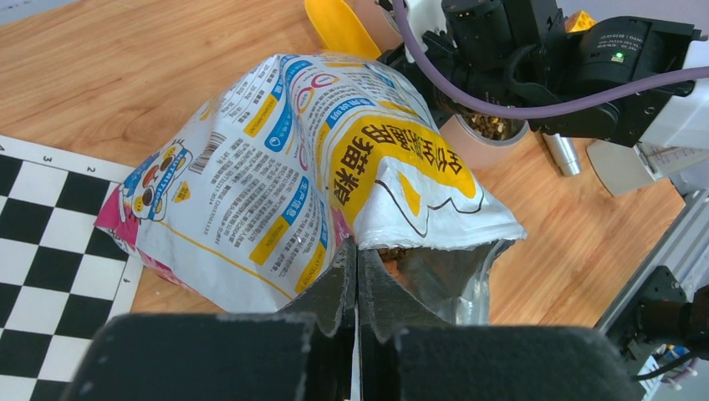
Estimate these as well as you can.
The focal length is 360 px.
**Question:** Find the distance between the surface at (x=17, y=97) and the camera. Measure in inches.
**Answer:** 13.8in from the camera.

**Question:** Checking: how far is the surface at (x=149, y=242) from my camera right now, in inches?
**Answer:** 10.5in.

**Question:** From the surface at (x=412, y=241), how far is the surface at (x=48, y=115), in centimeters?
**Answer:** approx 40.1cm

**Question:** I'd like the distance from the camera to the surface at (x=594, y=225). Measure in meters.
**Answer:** Maybe 0.562m.

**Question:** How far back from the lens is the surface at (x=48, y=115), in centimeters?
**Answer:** The surface at (x=48, y=115) sits about 35.6cm away.

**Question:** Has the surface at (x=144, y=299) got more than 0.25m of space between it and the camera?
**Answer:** Yes.

